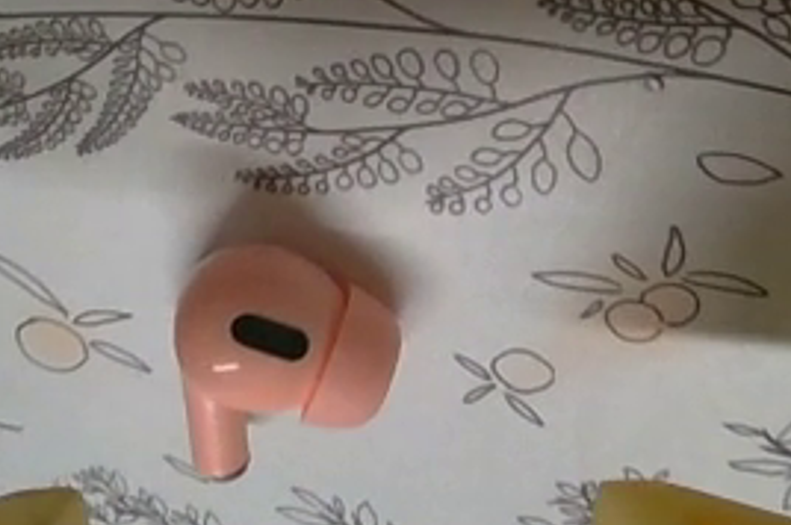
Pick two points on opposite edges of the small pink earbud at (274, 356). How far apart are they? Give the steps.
Actual size: about 2.0 cm
Edges: (185, 369), (398, 338)
Size in the image = sqrt((398 - 185)^2 + (369 - 338)^2) = 215 px
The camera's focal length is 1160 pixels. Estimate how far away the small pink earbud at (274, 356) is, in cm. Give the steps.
Depth = focal length * actual size / size in the image = 1160 * 2.0 / 215 = 10.8 cm
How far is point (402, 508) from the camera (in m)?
0.127
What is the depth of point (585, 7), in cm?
9.2
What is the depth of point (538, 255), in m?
0.105
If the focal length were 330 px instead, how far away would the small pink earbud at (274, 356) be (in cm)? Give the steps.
Depth = focal length * actual size / size in the image = 330 * 2.0 / 215 = 3.1 cm
